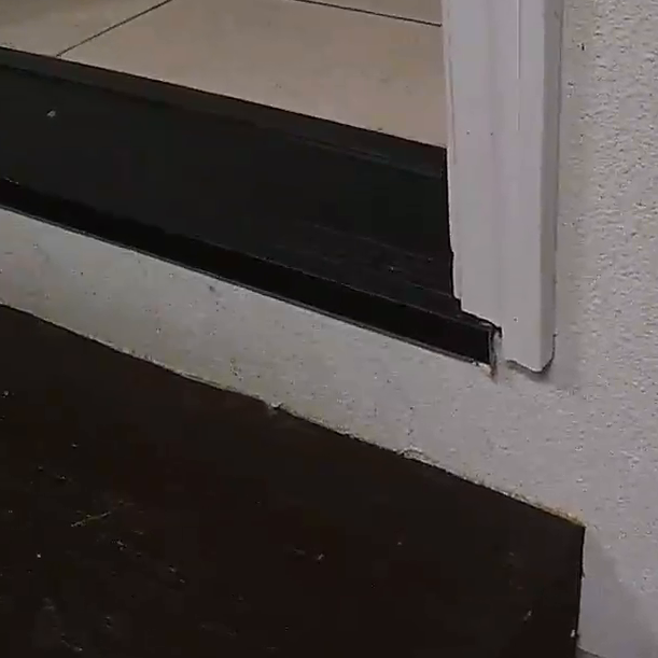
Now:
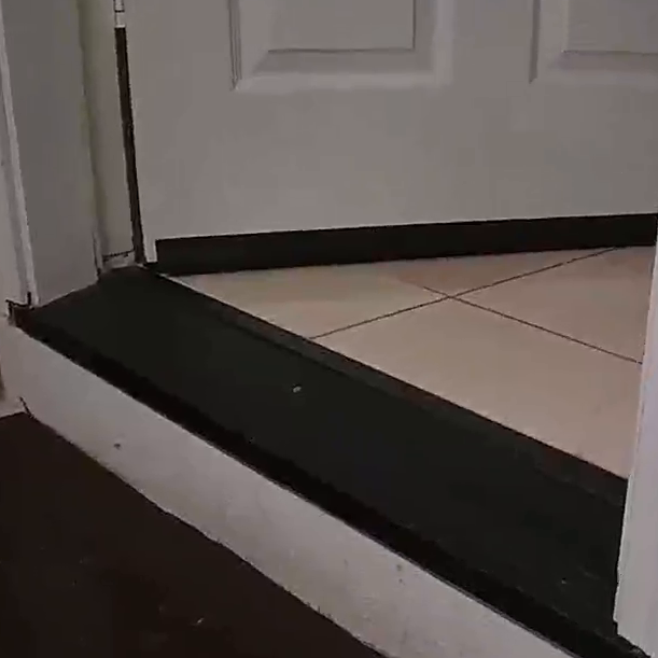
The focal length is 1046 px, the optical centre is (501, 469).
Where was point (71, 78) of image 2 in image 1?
out of view
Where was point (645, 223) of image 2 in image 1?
out of view
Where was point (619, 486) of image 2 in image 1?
[435, 157]
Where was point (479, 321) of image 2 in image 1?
[241, 5]
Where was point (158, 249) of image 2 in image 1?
out of view
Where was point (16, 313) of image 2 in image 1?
out of view
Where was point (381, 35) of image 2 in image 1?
out of view
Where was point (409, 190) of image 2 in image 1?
out of view
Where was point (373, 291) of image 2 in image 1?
out of view
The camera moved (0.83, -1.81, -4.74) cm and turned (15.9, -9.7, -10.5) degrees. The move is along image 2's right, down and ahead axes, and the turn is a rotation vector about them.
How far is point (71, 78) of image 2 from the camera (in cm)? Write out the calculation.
Match in image 1: out of view, so can't triangulate
Estimated depth ~ 104.4 cm
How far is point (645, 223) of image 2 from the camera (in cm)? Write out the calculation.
Match in image 1: out of view, so can't triangulate
Estimated depth ~ 137.0 cm
